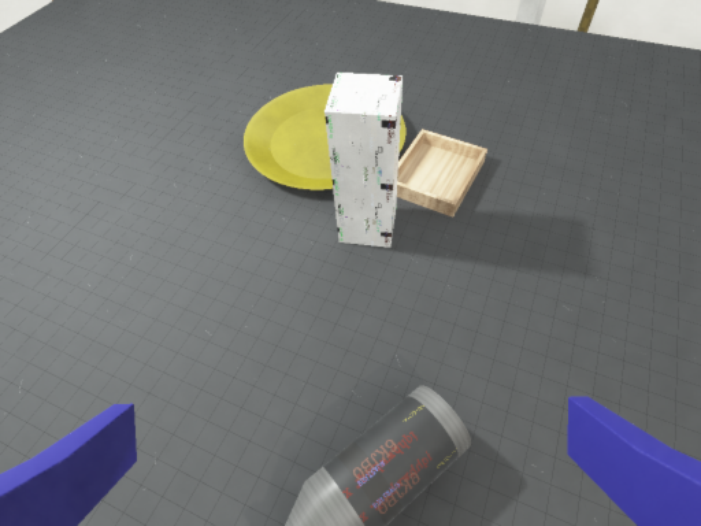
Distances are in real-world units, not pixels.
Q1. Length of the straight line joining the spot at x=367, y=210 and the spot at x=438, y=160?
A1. 17.9cm

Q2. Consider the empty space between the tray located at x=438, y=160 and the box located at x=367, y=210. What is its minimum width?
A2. 2.2cm

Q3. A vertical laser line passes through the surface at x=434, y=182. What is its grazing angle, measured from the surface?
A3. 90°

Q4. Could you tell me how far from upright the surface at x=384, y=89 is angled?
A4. 90°

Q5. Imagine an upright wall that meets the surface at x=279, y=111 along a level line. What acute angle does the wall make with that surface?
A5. 64°

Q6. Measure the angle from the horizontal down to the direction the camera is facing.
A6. 54°

